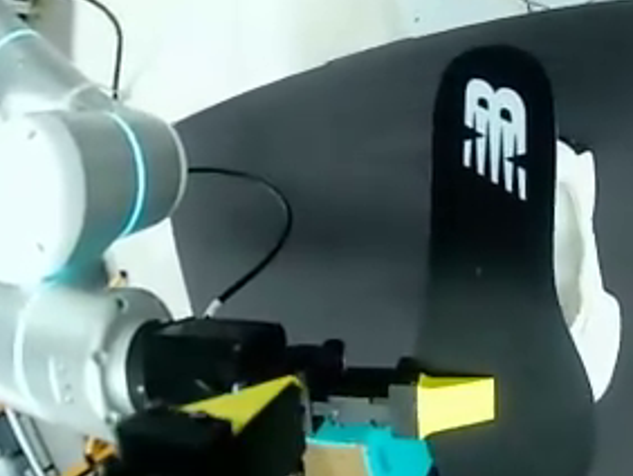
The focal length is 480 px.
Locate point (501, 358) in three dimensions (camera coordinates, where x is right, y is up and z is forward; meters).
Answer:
(0.085, -0.058, 0.205)

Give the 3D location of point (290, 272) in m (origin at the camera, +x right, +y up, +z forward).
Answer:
(-0.037, -0.048, 0.661)

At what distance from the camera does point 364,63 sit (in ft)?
1.789

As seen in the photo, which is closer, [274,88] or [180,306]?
[274,88]

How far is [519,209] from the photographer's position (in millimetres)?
199

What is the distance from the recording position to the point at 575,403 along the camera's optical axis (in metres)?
0.195

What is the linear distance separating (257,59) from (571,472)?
1591 mm

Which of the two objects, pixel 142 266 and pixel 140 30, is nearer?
pixel 140 30

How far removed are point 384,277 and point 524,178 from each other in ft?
1.283

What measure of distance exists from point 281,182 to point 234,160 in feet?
0.301

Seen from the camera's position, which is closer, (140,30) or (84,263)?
(84,263)

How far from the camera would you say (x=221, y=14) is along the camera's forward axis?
1.630 metres

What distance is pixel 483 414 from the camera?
206mm

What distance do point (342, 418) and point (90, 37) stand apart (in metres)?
2.545

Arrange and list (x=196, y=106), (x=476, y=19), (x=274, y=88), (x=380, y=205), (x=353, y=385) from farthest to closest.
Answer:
(x=196, y=106) → (x=476, y=19) → (x=274, y=88) → (x=380, y=205) → (x=353, y=385)

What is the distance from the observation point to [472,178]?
0.674ft

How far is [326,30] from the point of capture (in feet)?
4.565

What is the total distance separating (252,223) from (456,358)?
19.73 inches

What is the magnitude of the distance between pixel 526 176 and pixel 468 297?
62 mm

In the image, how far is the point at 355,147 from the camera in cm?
57.0

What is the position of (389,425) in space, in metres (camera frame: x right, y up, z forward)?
(0.029, -0.086, 0.204)

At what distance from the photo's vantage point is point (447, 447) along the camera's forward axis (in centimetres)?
21.9

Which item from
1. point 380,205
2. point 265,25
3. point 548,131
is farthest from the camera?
point 265,25
